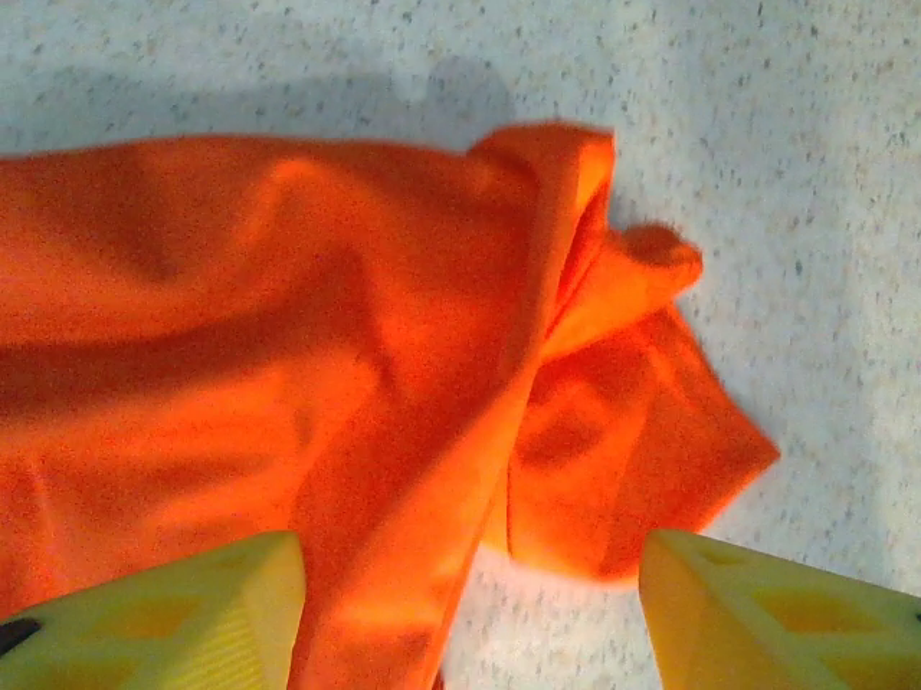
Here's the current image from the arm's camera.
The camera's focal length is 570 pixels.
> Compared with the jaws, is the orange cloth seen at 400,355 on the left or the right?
left
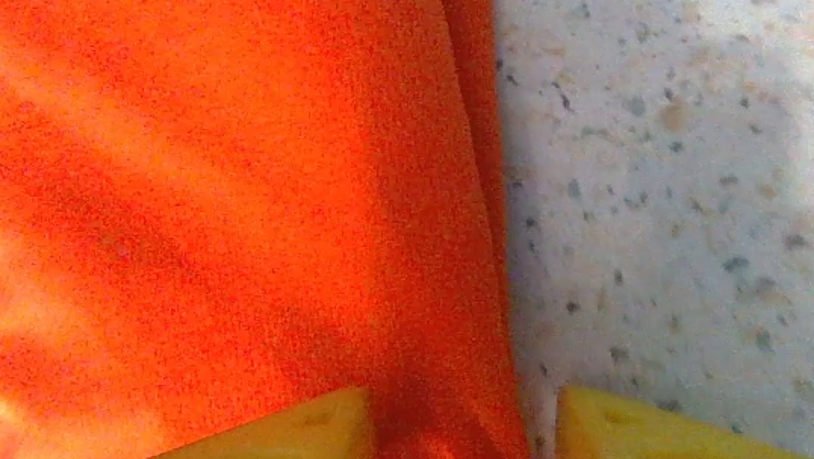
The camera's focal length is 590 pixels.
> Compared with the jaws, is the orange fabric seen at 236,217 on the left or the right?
left
